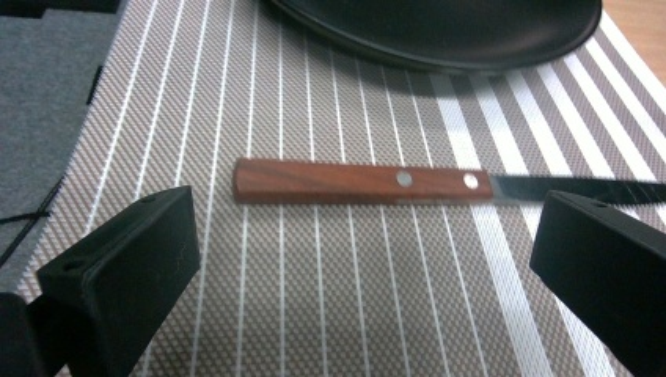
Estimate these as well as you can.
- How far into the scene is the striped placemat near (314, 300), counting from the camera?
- 112 mm
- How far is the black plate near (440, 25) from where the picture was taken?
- 193 mm
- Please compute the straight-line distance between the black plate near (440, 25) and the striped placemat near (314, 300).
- 167 mm
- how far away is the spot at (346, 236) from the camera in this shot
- 125 mm
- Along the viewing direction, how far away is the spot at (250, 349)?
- 102 mm
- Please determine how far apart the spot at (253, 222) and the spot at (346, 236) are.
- 34 mm
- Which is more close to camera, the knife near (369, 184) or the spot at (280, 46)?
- The knife near (369, 184)
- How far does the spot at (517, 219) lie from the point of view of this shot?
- 139 mm
